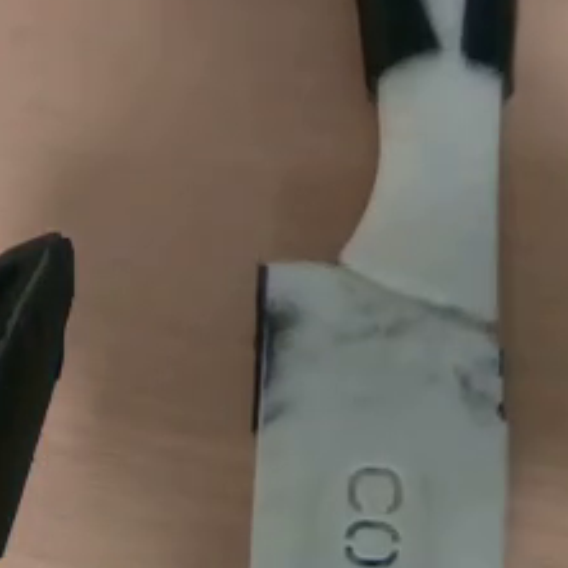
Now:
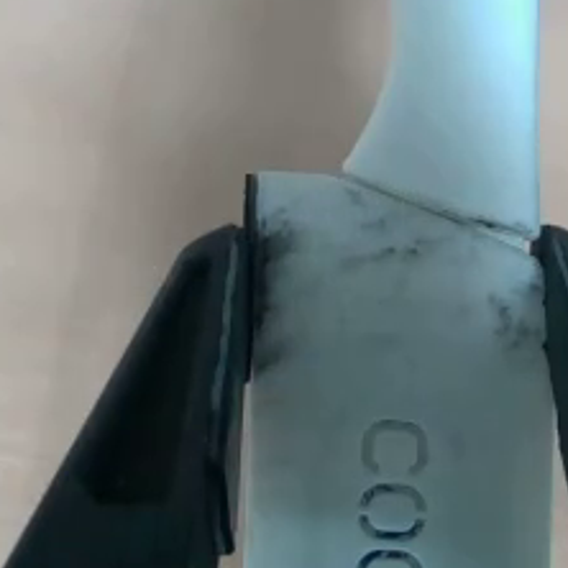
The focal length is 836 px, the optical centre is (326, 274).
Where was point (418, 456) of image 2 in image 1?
moved
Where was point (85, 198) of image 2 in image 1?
out of view
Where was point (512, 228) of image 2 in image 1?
moved
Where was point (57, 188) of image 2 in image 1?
out of view
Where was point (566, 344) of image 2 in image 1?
on the gripper
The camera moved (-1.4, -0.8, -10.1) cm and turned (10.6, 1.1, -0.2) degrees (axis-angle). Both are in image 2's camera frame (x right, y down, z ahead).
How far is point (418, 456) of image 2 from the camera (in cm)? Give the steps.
Same point in image 1: it moved, so can't triangulate
Depth ≈ 11.8 cm
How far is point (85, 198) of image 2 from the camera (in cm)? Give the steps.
Same point in image 1: out of view, so can't triangulate
Depth ≈ 27.9 cm
